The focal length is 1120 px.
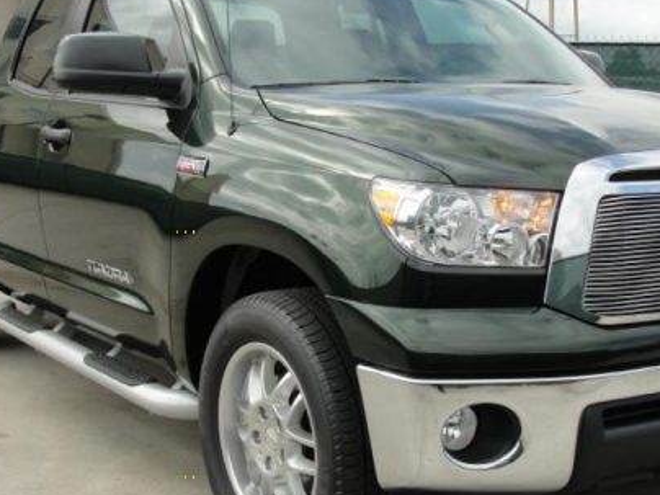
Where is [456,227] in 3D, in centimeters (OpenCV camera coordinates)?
(32, -5, 287)

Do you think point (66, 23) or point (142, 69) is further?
point (66, 23)

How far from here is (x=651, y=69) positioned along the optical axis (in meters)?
9.76

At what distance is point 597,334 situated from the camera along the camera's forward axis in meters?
2.83

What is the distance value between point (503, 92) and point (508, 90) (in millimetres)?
63

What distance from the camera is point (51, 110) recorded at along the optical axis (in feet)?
14.9

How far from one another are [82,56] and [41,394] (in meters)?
2.19

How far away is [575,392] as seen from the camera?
2.79m

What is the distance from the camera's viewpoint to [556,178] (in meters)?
2.89

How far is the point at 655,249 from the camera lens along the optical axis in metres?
2.93

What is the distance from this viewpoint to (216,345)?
3.41m

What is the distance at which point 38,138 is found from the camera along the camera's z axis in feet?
15.1

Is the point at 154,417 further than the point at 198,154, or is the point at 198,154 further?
the point at 154,417

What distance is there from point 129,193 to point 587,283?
173 centimetres

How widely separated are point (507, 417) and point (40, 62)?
297 centimetres

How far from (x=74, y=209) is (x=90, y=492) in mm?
1062

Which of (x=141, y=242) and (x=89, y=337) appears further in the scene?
(x=89, y=337)

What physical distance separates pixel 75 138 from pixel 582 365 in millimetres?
2310

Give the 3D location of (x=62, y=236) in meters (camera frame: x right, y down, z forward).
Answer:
(-1.05, -0.04, 4.44)

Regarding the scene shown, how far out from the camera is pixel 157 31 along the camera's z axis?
415cm

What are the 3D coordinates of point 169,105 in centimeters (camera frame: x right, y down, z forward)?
(-54, -47, 380)

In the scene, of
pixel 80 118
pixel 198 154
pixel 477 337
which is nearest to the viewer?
pixel 477 337

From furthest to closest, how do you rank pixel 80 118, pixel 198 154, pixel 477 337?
1. pixel 80 118
2. pixel 198 154
3. pixel 477 337
